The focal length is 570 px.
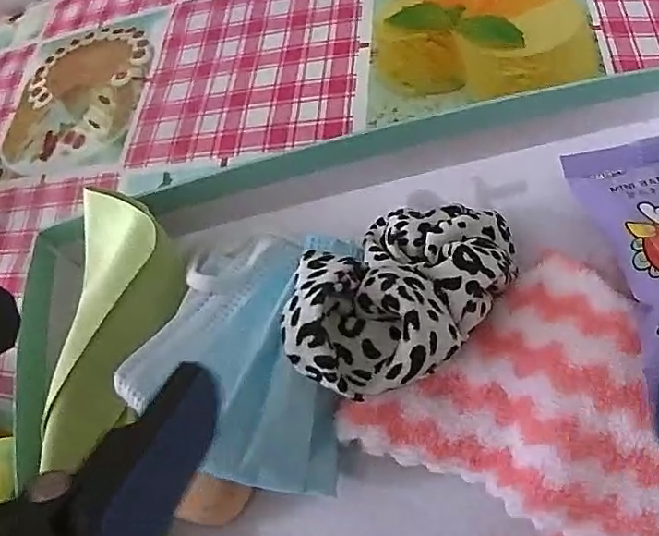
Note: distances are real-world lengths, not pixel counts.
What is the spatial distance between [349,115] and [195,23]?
13.1 cm

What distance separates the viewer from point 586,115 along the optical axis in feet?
0.672

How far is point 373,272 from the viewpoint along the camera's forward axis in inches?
5.99

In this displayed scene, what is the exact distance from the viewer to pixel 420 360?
143 mm

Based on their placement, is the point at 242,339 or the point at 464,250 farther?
the point at 242,339

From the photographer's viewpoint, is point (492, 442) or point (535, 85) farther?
point (535, 85)

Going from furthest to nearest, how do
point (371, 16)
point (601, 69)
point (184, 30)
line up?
point (184, 30)
point (371, 16)
point (601, 69)

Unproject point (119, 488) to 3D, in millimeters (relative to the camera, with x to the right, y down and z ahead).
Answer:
(-32, 32, 75)

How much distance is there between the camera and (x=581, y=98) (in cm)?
19.9

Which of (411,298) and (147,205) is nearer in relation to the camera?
(411,298)

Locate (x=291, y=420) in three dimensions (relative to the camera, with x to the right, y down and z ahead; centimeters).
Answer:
(-1.3, 4.7, 17.0)

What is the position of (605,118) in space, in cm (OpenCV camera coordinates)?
(11.1, -6.0, 20.6)

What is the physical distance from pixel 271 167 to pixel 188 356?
8.1 centimetres

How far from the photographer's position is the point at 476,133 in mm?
211

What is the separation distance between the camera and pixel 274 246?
21.0 centimetres

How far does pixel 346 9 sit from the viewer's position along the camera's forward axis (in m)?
0.283

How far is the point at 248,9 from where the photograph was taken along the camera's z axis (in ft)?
0.993

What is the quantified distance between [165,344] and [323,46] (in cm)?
17.4

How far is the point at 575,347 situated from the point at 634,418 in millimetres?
28

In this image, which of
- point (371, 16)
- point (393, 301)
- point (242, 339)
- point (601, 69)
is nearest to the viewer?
point (393, 301)

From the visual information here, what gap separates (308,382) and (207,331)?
4.0 cm

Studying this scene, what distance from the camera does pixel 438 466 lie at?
0.166 m

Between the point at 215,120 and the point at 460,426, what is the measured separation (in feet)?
0.622
